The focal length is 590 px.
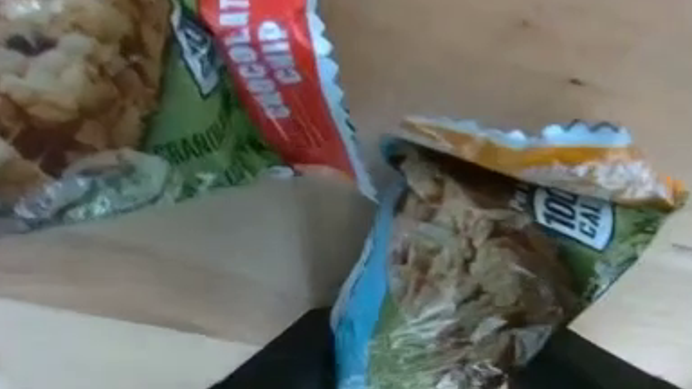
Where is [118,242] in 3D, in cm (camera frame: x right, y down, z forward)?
(-3.8, 0.8, 10.0)

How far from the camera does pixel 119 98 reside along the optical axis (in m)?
0.068

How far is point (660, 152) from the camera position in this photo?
0.082 m

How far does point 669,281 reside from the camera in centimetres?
9.9

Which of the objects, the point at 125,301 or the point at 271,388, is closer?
the point at 271,388

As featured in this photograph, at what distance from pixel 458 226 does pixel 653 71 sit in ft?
0.106

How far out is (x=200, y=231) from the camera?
97 millimetres

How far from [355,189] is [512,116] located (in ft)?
0.081

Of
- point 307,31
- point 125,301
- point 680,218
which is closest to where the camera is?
point 307,31

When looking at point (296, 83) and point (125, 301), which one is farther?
point (125, 301)

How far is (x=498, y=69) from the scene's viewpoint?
0.075 m

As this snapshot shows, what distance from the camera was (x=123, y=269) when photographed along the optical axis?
10.5 centimetres

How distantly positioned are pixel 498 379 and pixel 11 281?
88 millimetres

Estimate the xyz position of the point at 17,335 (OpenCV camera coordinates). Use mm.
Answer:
(-67, 29, 120)

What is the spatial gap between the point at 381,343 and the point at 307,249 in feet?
0.087

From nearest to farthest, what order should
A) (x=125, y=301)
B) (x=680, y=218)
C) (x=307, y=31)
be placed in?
(x=307, y=31) → (x=680, y=218) → (x=125, y=301)

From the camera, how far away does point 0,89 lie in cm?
6.7

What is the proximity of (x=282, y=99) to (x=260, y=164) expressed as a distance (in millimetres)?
12

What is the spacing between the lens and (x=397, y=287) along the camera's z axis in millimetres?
74

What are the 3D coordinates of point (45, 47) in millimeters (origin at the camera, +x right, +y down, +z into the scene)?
(-32, -16, 65)

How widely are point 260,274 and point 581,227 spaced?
0.056 m

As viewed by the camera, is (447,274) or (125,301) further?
(125,301)

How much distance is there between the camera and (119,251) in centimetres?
10.2
